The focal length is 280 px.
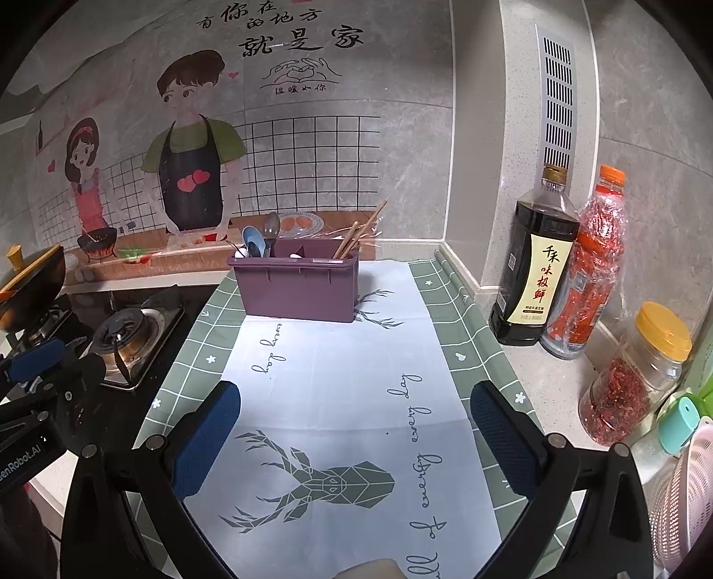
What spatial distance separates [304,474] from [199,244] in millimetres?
540

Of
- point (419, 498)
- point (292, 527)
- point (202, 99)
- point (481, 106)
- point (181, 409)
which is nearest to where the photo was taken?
point (292, 527)

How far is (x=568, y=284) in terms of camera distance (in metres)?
0.294

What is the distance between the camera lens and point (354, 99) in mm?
403

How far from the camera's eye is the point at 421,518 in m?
0.182

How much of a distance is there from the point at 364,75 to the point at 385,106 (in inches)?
3.01

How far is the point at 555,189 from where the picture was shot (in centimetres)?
25.5

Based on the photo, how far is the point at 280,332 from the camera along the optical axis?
0.398m

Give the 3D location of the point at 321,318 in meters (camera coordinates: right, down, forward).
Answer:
(-0.052, 0.024, 0.417)

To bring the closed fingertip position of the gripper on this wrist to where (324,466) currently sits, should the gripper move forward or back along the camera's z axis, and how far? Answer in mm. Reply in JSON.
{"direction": "forward", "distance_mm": 101}

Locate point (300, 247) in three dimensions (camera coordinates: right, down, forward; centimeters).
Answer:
(-8.9, -9.0, 43.3)

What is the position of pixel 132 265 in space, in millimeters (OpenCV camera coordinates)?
(-594, -98, 546)

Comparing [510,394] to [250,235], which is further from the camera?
[250,235]

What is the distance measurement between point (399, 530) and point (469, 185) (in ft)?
1.614

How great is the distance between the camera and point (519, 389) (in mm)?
277

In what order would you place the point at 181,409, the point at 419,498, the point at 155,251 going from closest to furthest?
the point at 419,498, the point at 181,409, the point at 155,251

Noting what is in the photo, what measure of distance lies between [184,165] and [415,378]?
1.950ft

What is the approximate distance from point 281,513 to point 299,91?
613 mm

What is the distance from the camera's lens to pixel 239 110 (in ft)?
1.301

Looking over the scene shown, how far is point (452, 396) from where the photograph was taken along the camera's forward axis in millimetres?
299

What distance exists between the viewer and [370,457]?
0.239 meters

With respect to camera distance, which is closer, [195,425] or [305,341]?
[195,425]

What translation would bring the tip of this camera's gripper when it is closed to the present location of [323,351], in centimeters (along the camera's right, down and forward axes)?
(-4.4, 3.0, 23.8)

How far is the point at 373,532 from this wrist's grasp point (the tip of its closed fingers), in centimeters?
16.7

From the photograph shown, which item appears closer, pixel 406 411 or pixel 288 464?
pixel 288 464

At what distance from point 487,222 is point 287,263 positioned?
0.975ft

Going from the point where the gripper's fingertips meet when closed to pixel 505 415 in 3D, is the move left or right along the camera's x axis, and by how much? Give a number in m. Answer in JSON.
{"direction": "right", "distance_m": 0.051}
